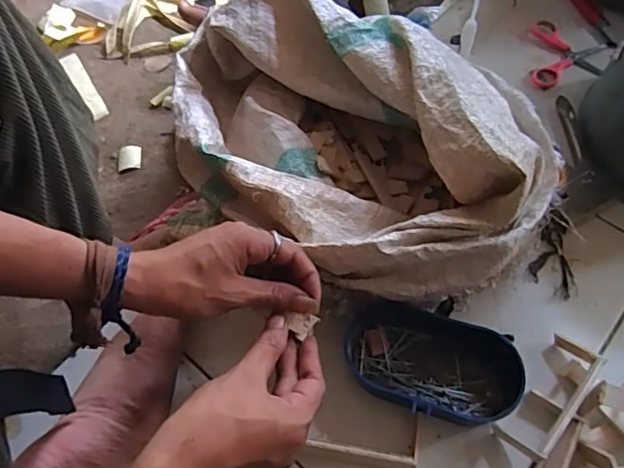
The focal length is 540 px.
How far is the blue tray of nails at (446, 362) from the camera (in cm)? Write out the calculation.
Edge pixels: (345, 338), (524, 392)
Real size: about 17.3 cm
Size in pixels = sqrt((524 - 345)^2 + (392 - 338)^2) = 187 px
Distance = focal length * real size / size in pixels = 540 * 17.3 / 187 = 50.0 cm
